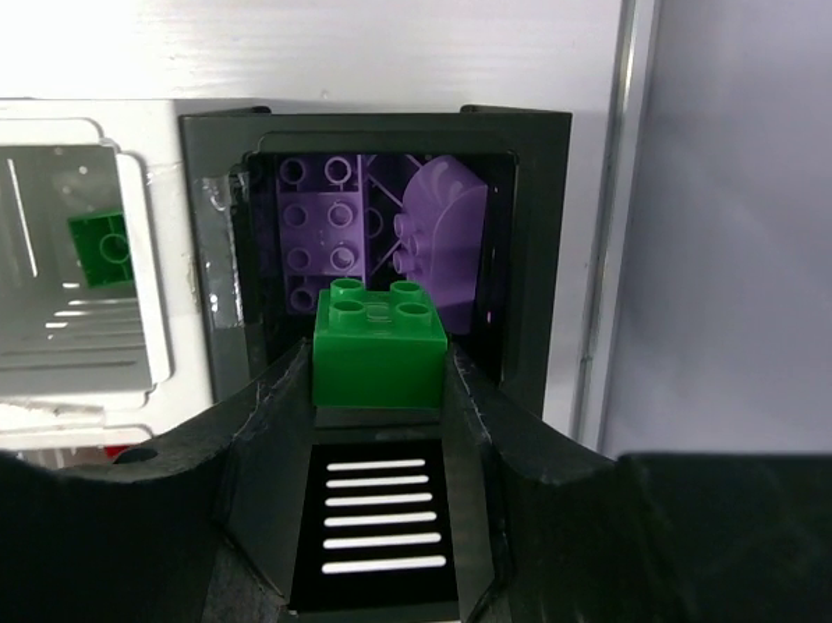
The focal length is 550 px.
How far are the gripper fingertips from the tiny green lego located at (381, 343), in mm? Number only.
18
